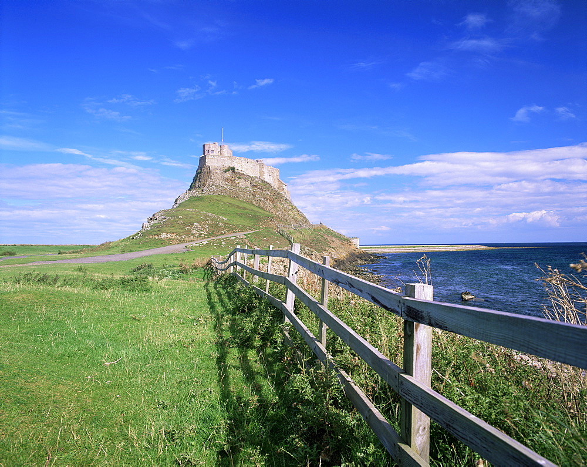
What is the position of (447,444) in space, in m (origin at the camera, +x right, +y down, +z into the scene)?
(1.09, 1.49, 2.59)

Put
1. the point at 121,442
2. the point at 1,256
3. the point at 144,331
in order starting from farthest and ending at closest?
the point at 1,256 > the point at 144,331 > the point at 121,442

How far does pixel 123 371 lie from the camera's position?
511 cm

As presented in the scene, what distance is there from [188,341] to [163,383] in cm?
163

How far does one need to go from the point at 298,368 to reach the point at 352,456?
2.00 m

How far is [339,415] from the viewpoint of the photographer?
10.2ft

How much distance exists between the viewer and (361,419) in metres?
3.20

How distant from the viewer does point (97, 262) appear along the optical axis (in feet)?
77.6

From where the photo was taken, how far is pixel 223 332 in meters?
6.95

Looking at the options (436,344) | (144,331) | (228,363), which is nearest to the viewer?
(436,344)

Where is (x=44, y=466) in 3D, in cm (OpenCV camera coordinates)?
(-214, 200, 315)

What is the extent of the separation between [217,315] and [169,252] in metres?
23.5

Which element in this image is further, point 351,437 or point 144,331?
point 144,331

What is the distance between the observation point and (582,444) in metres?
1.91

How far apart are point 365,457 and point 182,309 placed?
7288 mm

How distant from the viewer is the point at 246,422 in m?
3.85

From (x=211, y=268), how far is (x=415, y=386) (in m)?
19.7

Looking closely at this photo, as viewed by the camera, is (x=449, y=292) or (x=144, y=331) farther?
(x=449, y=292)

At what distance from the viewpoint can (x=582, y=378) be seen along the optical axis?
9.96 feet

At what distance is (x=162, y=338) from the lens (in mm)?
6539

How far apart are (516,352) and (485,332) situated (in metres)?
4.04

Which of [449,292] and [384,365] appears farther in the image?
[449,292]

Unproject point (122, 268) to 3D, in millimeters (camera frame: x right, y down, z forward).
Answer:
(-10038, 2032, 21453)
